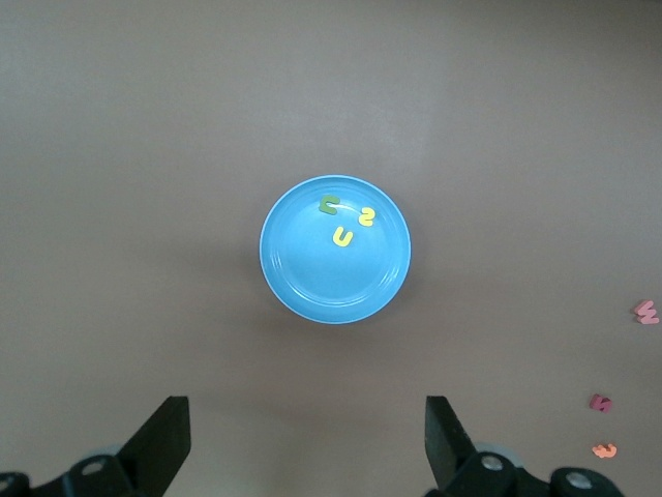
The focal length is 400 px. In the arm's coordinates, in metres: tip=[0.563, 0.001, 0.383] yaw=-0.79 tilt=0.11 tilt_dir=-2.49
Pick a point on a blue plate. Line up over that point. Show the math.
Blue plate: pixel (334, 240)
Spot straight below the gripper: (330, 243)
Offset right in the image ≈ 0.006 m
Offset up in the image ≈ 0.004 m
Image right, in the arm's axes = (cos(yaw), sin(yaw)) = (cos(-0.79), sin(-0.79)) = (0.704, -0.710)
Image up, in the arm's axes = (-sin(yaw), cos(yaw)) = (0.710, 0.704)
Move = offset right * image right + offset up * image up = 0.006 * (0.704, -0.710) + 0.004 * (0.710, 0.704) = (0.007, -0.001) m
Goal = tip + move = (0.563, 0.001) + (0.007, -0.001) = (0.570, 0.000) m
Distance to move = sqrt(0.007^2 + (-0.001)^2) = 0.007 m
Lined up to begin with (within 0.02 m)? 0.007 < 0.02, so yes
